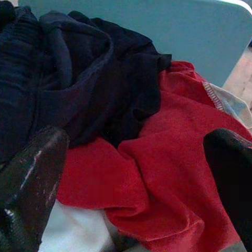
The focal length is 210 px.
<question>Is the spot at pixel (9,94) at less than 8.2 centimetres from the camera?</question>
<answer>No.</answer>
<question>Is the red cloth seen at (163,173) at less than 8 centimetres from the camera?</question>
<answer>No.</answer>
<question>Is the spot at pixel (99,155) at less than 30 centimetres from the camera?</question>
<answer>Yes.</answer>
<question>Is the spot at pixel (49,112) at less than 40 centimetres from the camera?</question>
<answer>Yes.</answer>
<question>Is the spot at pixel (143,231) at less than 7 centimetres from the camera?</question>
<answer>No.</answer>
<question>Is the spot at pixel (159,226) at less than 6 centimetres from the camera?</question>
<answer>No.</answer>
